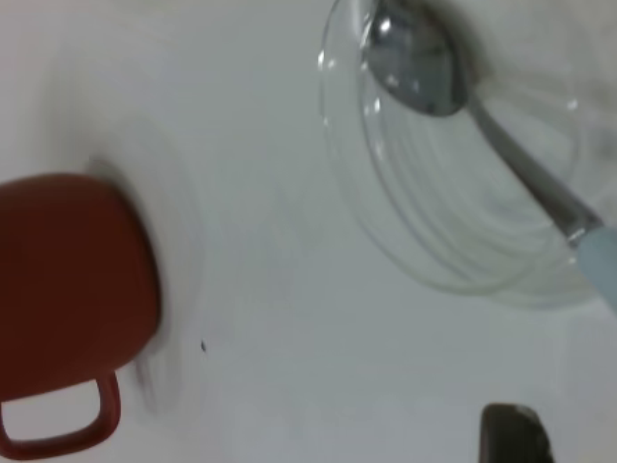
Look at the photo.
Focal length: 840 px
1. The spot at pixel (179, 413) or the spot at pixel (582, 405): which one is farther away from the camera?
the spot at pixel (179, 413)
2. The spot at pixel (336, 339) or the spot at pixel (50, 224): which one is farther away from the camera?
the spot at pixel (50, 224)
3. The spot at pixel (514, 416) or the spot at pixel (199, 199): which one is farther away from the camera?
the spot at pixel (199, 199)
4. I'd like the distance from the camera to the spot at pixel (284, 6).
9.6 inches
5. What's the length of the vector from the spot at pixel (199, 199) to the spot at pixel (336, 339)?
3.4 inches
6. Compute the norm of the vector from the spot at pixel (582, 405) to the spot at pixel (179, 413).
9.3 inches
